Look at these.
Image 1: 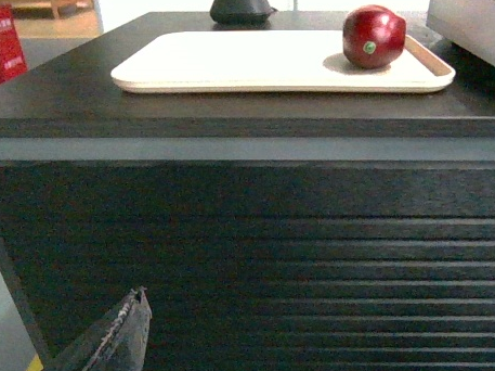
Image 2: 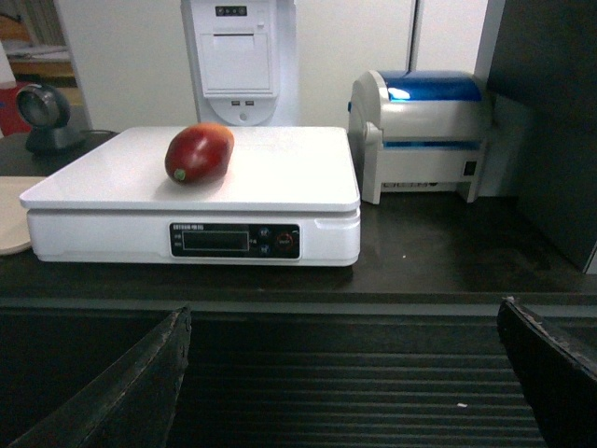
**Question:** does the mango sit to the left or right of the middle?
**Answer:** Left

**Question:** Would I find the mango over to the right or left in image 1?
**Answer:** Right

